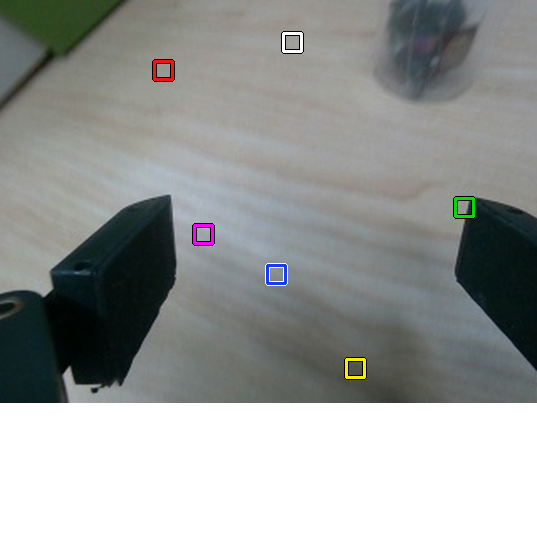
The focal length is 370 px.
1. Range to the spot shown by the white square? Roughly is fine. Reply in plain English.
Approximately 210 millimetres.
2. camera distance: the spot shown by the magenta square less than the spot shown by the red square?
Yes.
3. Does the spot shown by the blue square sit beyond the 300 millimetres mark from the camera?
No.
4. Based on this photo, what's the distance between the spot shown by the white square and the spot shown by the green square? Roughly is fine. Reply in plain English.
It comes to 133 millimetres.
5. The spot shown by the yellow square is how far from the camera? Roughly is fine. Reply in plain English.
Somewhere near 114 millimetres.
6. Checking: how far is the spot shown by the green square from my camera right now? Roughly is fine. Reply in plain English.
I'd say 140 millimetres.
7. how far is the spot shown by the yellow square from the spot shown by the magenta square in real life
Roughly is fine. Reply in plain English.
Estimated: 74 millimetres.
